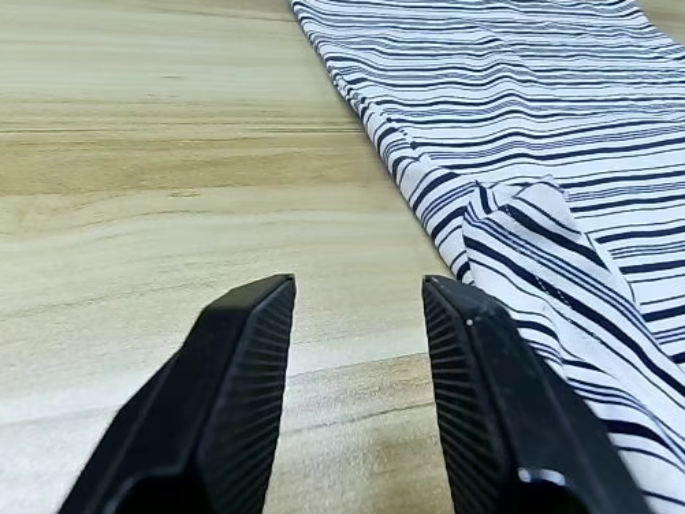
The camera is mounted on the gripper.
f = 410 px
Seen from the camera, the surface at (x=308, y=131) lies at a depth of 19.6 cm.
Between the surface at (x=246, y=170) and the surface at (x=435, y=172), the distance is 8.0 cm.
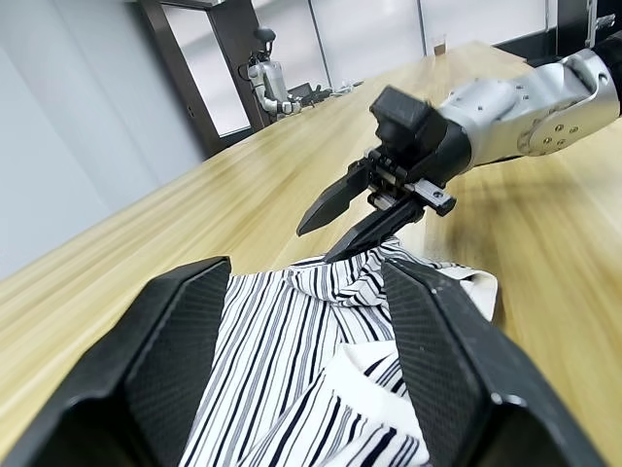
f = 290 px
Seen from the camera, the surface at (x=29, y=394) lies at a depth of 30.0 cm.
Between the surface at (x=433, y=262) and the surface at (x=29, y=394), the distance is 42.9 cm.
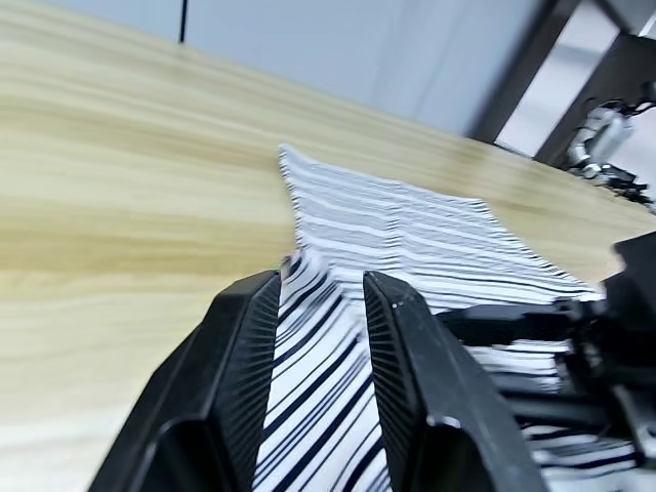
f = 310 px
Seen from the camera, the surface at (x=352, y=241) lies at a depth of 25.8 cm.
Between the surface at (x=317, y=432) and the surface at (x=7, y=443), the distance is 10.3 cm.
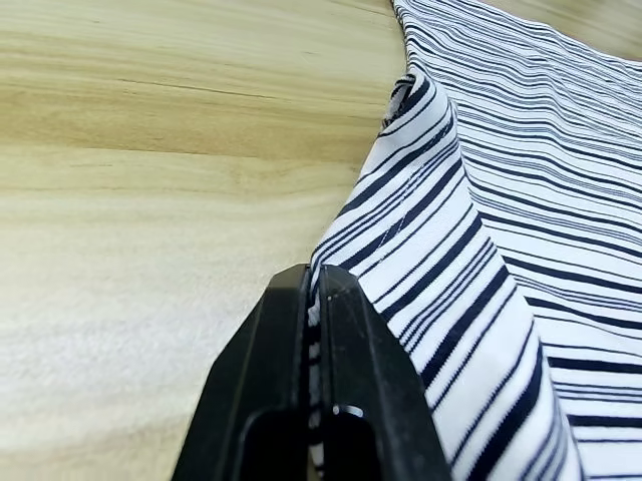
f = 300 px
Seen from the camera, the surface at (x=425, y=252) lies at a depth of 10.6 cm.
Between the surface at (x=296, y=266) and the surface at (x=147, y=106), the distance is 10.3 cm.
